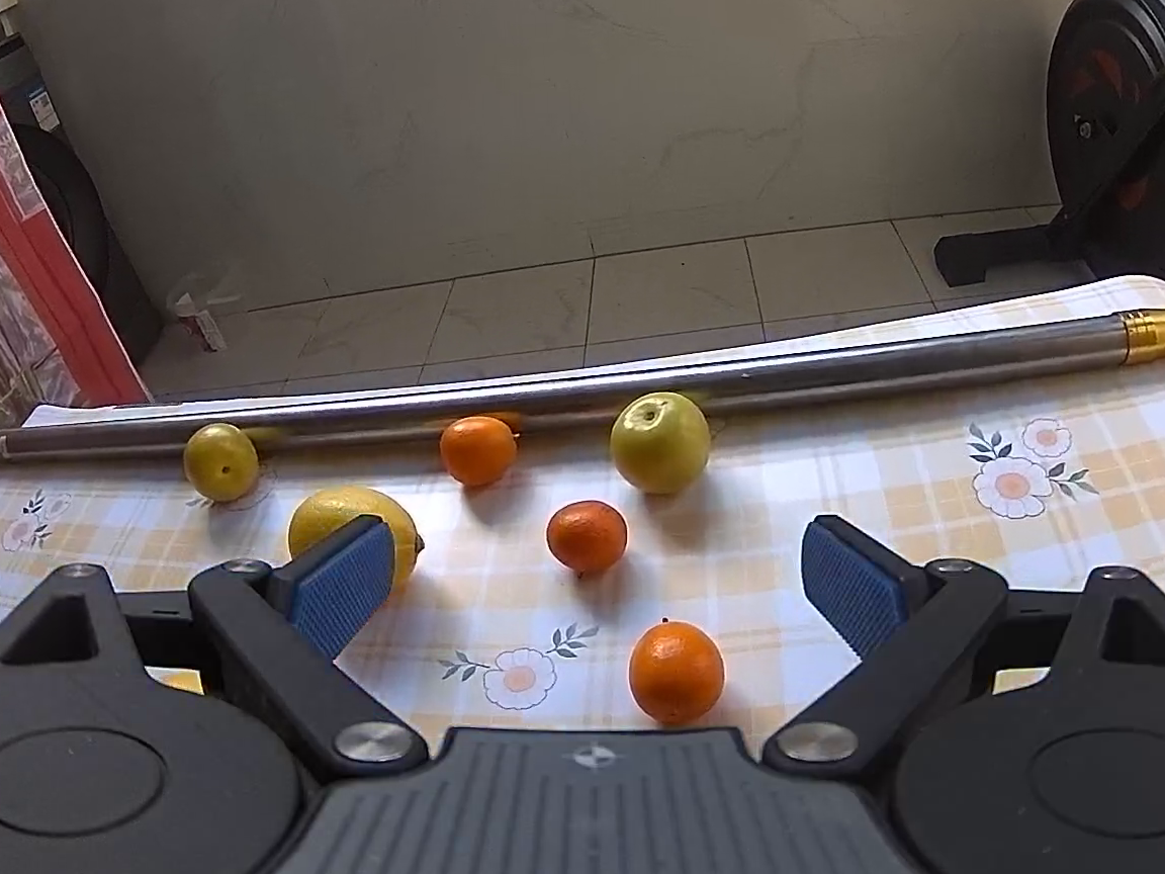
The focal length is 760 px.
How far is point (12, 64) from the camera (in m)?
1.17
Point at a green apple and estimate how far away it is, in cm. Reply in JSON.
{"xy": [658, 442], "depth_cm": 34.1}
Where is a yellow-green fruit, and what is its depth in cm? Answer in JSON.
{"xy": [222, 463], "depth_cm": 39.7}
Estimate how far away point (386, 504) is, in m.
0.33
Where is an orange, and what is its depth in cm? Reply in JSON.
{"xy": [586, 535], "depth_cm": 31.8}
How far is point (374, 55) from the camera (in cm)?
126.6
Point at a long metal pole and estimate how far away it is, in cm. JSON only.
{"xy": [559, 394], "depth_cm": 40.1}
